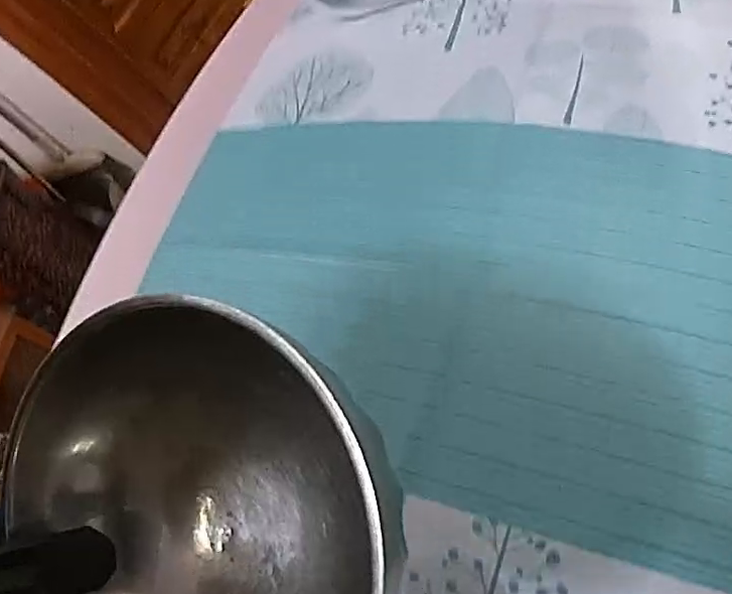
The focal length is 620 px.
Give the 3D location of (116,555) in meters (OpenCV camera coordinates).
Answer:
(-0.069, 0.067, 0.146)

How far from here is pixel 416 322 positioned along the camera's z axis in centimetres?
32.6

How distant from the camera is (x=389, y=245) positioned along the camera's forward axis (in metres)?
0.359

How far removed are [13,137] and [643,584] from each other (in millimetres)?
1545

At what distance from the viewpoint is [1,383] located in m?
1.189

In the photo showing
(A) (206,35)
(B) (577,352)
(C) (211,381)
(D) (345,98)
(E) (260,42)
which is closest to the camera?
(C) (211,381)

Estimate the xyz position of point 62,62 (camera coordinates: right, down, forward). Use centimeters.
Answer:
(-59.7, -51.7, 109.5)

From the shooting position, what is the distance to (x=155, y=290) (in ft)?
1.415

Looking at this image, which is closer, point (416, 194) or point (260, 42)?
point (416, 194)

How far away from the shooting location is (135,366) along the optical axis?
15.5 cm

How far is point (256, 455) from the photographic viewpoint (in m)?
0.149

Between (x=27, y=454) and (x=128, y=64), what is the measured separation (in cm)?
126.7

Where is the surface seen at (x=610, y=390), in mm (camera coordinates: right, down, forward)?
(113, 39, 267)

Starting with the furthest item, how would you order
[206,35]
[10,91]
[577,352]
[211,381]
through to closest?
[206,35] > [10,91] > [577,352] > [211,381]

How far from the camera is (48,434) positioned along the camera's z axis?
0.154 m

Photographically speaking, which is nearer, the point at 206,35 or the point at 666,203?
the point at 666,203

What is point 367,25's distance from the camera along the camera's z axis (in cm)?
48.0

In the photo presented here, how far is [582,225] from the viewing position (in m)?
0.315

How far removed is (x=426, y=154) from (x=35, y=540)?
31.5 centimetres

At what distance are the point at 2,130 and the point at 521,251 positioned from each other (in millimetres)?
1393

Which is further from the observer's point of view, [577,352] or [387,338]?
[387,338]

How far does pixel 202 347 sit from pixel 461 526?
0.169 meters

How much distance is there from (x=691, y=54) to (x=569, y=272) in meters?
0.191
